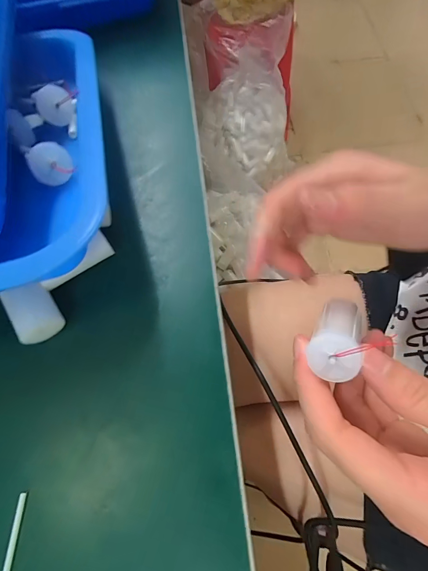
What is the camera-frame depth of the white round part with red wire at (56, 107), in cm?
18.9
